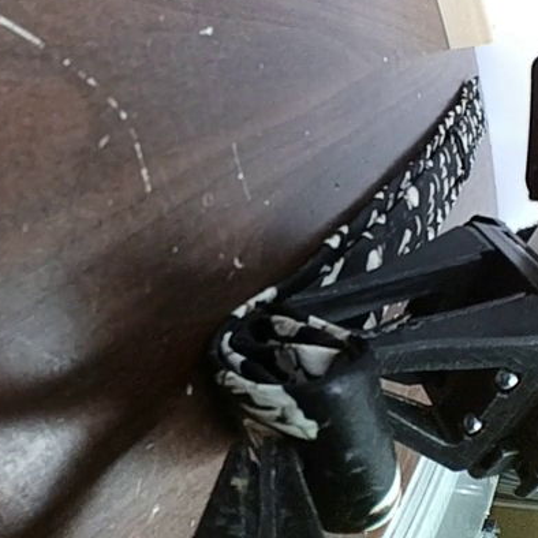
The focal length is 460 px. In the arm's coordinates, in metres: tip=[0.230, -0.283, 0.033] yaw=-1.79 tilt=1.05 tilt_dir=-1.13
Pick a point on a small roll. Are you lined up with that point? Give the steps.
Small roll: at (276, 354)
Going straight down, the gripper lands at: (171, 432)
Error right in the picture: about 0.008 m
Error up in the picture: about 0.023 m
Picture right, in the arm's axes = (cos(yaw), sin(yaw)) = (cos(-1.79), sin(-1.79)) = (-0.217, -0.976)
Picture up, in the arm's axes = (-sin(yaw), cos(yaw)) = (0.976, -0.217)
Move = error right * picture right + error up * picture up = 0.008 * (-0.217, -0.976) + 0.023 * (0.976, -0.217) = (0.021, -0.013) m
Target = tip + move = (0.230, -0.283) + (0.021, -0.013) = (0.251, -0.296) m
Distance to move = sqrt(0.021^2 + (-0.013)^2) = 0.025 m
Lined up (within 0.02 m)? 0.025 >= 0.02, so no
